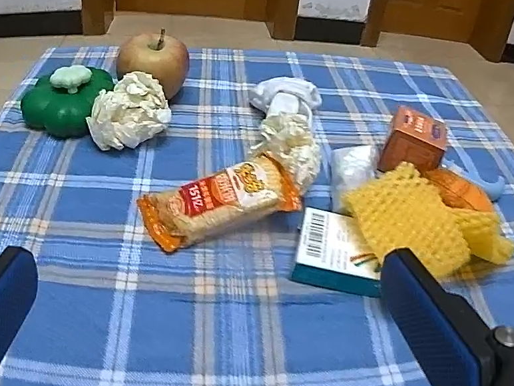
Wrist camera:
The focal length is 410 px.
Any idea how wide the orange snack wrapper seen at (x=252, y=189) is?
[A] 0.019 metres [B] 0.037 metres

[B]

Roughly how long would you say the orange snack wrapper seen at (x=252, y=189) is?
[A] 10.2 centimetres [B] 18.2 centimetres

[A]

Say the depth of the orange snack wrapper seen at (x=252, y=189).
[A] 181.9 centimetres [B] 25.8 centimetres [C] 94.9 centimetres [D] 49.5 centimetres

[B]

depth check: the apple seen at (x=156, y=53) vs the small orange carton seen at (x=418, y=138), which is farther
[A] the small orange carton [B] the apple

[B]

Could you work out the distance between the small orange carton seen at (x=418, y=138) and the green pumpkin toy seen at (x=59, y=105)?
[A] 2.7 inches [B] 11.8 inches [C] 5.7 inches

[B]

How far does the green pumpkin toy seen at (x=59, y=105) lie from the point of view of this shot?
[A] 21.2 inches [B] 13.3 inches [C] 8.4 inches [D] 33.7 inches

[B]

